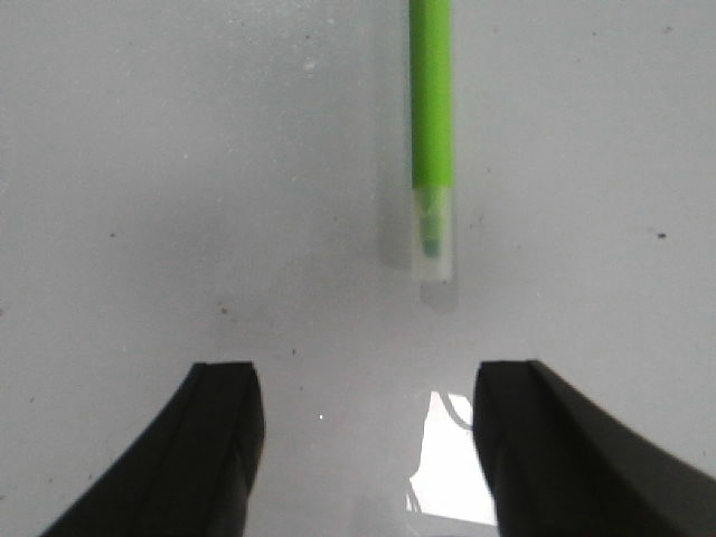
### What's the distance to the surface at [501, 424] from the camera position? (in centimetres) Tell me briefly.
The surface at [501, 424] has a depth from the camera of 9.2 centimetres.

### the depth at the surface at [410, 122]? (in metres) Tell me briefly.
Along the camera's viewing axis, the surface at [410, 122] is 0.228 metres out.

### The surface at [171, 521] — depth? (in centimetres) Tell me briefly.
Along the camera's viewing axis, the surface at [171, 521] is 7.1 centimetres out.

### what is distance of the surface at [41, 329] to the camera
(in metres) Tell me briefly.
The surface at [41, 329] appears at a camera distance of 0.231 metres.

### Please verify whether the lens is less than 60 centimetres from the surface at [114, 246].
yes

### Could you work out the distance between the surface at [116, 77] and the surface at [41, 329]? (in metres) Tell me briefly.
From the surface at [116, 77] to the surface at [41, 329] it is 0.110 metres.

